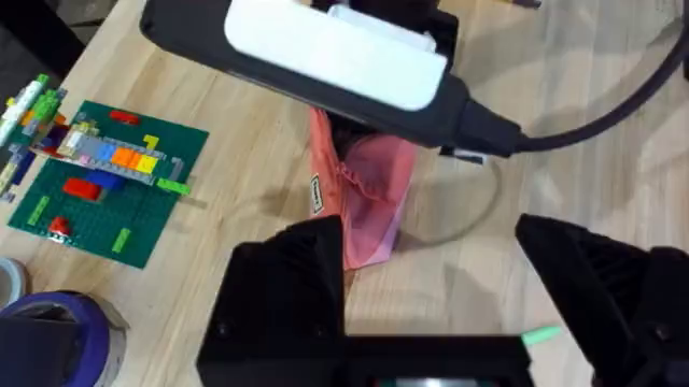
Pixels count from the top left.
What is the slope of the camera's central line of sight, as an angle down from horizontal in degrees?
68 deg
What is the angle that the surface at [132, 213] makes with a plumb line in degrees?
87 deg
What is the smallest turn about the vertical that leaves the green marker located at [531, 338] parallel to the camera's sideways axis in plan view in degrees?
17 deg
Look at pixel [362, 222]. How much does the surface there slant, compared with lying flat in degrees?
45 deg
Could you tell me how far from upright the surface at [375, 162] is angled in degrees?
82 deg
